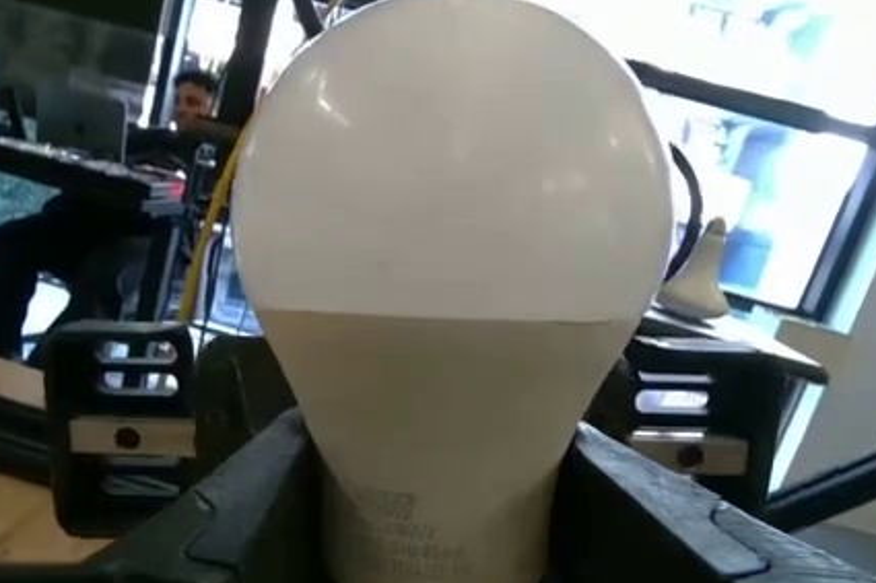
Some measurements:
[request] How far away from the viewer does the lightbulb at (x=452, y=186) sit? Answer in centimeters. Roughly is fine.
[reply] It's 7 cm away.
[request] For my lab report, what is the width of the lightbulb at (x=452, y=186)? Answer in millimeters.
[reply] Maybe 47 mm.
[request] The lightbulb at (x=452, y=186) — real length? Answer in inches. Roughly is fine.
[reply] Around 3 in long.
